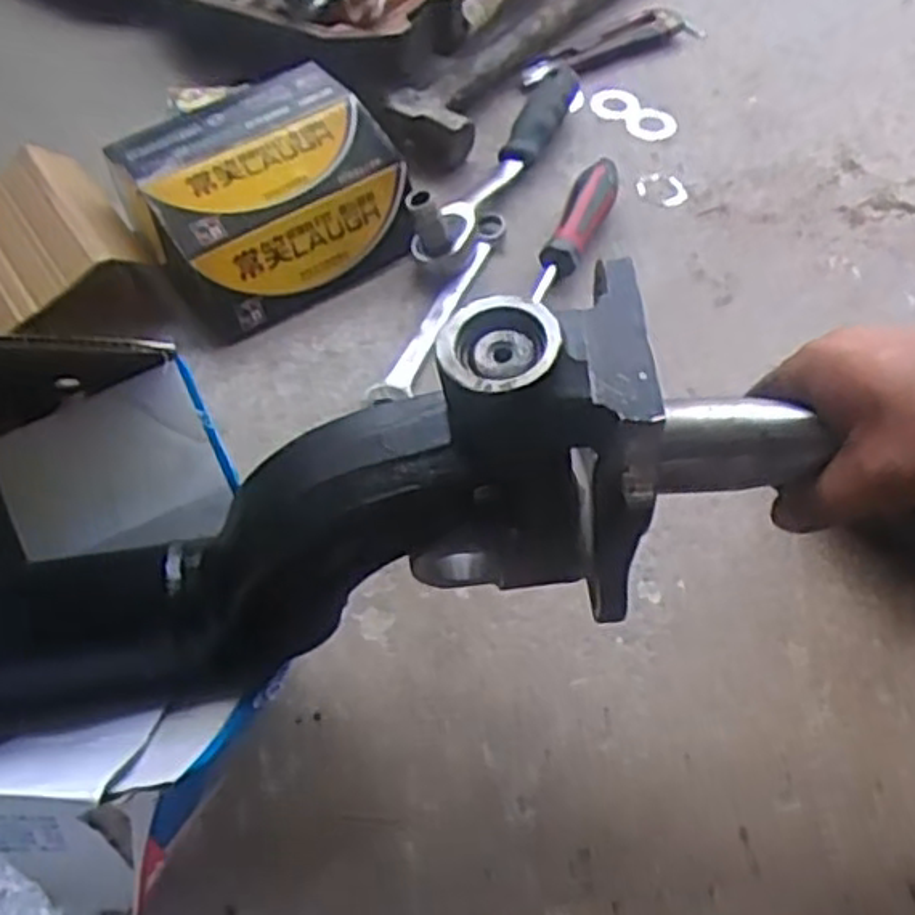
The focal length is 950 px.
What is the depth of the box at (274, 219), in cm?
69.2
